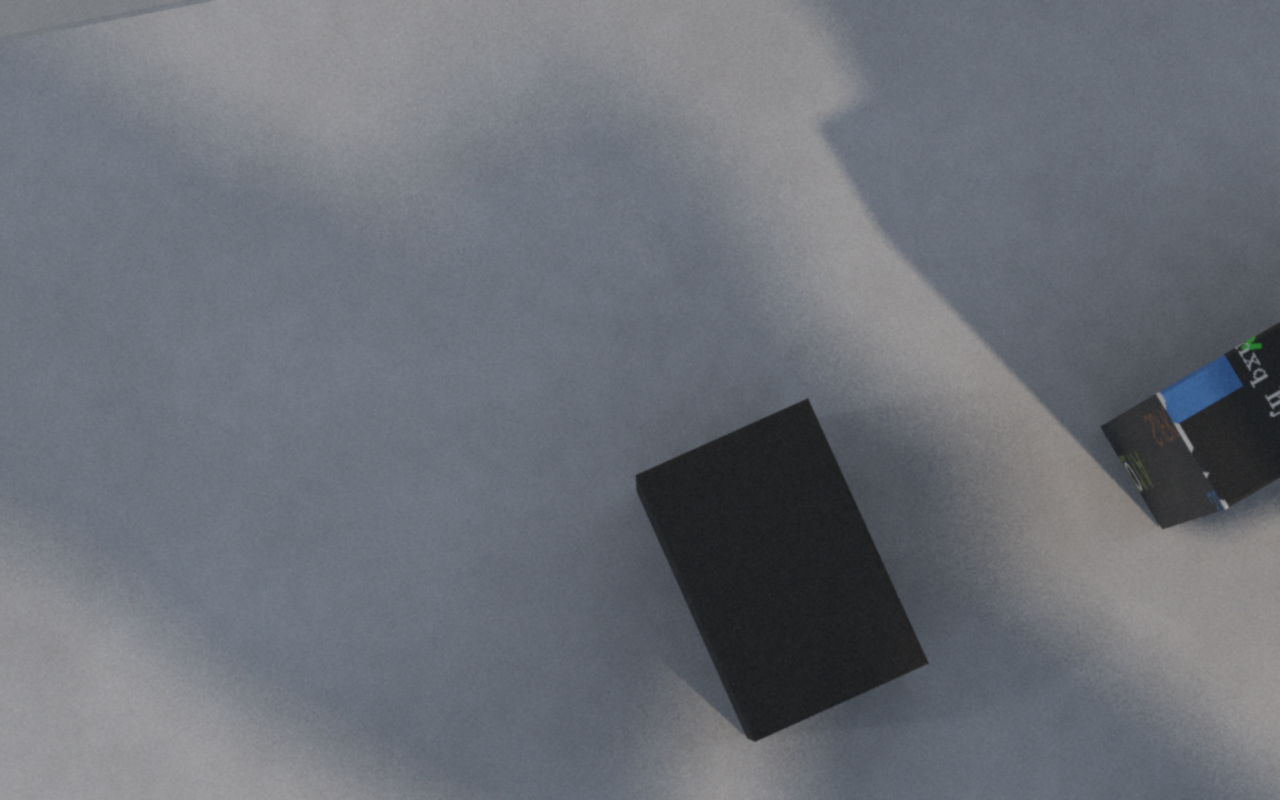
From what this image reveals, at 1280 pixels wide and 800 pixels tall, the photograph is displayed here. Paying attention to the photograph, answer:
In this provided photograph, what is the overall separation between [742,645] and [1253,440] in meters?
0.116

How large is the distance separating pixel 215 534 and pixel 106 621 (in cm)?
3.2

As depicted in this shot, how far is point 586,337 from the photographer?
26.29 inches

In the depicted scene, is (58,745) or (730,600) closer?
(730,600)

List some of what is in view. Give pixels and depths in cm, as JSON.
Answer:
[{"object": "box", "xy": [779, 571], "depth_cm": 61.0}]

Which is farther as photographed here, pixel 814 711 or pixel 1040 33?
pixel 1040 33

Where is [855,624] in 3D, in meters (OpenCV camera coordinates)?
(0.046, 0.048, 0.609)

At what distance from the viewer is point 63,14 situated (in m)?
1.344

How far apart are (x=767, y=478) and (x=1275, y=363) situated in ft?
0.359

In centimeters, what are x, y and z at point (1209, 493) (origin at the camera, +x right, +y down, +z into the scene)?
(11.9, 2.0, 59.5)

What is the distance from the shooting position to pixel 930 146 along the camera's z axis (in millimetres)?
672

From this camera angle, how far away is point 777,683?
608 millimetres

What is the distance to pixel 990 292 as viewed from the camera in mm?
669

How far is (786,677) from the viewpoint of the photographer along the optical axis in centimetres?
60.8

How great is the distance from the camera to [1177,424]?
59.0cm

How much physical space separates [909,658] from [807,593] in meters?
0.026

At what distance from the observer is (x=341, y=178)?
2.204 ft

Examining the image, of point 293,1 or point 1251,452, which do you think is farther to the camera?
point 293,1
